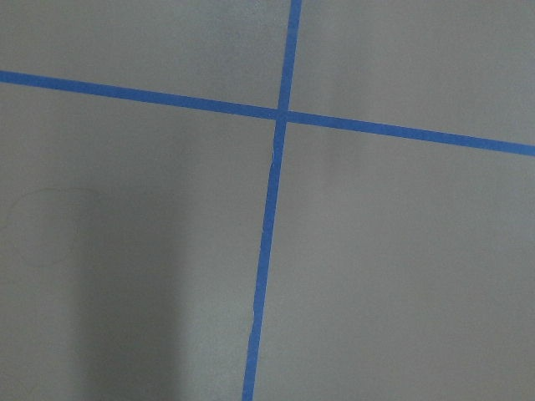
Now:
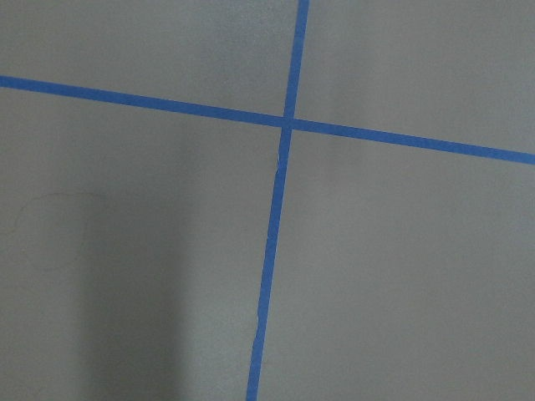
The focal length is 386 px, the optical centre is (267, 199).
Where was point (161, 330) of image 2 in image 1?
[156, 325]
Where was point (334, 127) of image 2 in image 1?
[329, 119]
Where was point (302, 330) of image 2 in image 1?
[298, 324]
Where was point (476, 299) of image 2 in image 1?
[473, 292]
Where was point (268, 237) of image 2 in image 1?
[263, 231]
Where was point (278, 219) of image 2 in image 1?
[273, 213]
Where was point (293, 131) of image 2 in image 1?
[288, 123]
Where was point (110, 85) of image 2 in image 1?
[102, 78]
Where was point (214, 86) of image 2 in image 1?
[207, 78]
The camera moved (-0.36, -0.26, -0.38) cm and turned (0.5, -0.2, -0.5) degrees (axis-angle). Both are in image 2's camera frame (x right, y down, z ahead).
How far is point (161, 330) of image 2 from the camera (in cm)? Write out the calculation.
Same point in image 1: (156, 325)
Lens distortion: small
Without the rotation = (156, 325) rotated by (-0.5, 0.2, 0.5) degrees = (156, 328)
Shift in x = 156 − 161 = -5 px, too small to triangulate
Depth ≈ 35.5 cm
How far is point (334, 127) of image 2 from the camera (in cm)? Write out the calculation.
Same point in image 1: (329, 119)
Lens distortion: small
Without the rotation = (329, 119) rotated by (-0.5, 0.2, 0.5) degrees = (331, 123)
Shift in y = 123 − 127 = -4 px, too small to triangulate
Depth ≈ 36.7 cm
